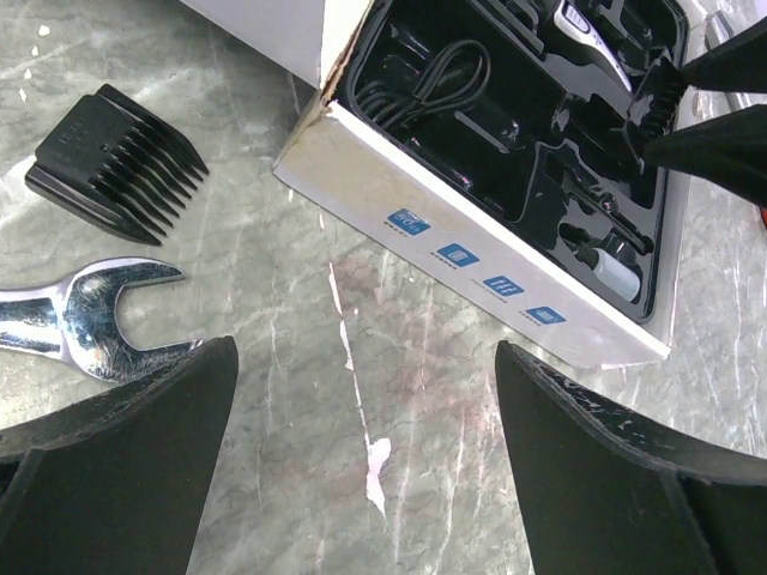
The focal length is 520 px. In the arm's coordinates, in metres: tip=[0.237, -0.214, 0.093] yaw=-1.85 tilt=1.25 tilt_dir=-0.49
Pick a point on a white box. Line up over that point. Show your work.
White box: at (454, 234)
Spot straight below the gripper: (268, 381)
Error right in the picture: about 0.061 m
Error up in the picture: about 0.063 m
Picture right, in the arm's axes = (cos(yaw), sin(yaw)) = (cos(-1.85), sin(-1.85)) = (-0.276, -0.961)
Picture up, in the arm's axes = (-sin(yaw), cos(yaw)) = (0.961, -0.276)
Move = error right * picture right + error up * picture up = 0.061 * (-0.276, -0.961) + 0.063 * (0.961, -0.276) = (0.044, -0.076) m
Goal = tip + move = (0.237, -0.214) + (0.044, -0.076) = (0.281, -0.290) m
Length of the move = sqrt(0.044^2 + (-0.076)^2) = 0.088 m
Lined up before moving (within 0.02 m)? 0.088 >= 0.02, so no
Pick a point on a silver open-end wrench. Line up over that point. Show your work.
Silver open-end wrench: at (59, 318)
Spot straight below the gripper: (268, 381)
Error right in the picture: about -0.078 m
Error up in the picture: about 0.014 m
Picture right, in the arm's axes = (cos(yaw), sin(yaw)) = (cos(-1.85), sin(-1.85)) = (-0.276, -0.961)
Picture up, in the arm's axes = (-sin(yaw), cos(yaw)) = (0.961, -0.276)
Move = error right * picture right + error up * picture up = -0.078 * (-0.276, -0.961) + 0.014 * (0.961, -0.276) = (0.035, 0.071) m
Goal = tip + move = (0.237, -0.214) + (0.035, 0.071) = (0.272, -0.143) m
Length of the move = sqrt(0.035^2 + 0.071^2) = 0.079 m
Lined up before moving (within 0.02 m)? 0.079 >= 0.02, so no
